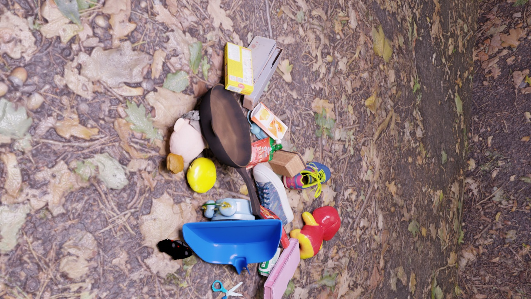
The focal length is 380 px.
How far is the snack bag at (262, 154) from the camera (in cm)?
114.6
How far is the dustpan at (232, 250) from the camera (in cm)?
102.0
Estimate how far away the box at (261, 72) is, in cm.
113.7
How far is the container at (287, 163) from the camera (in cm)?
119.2
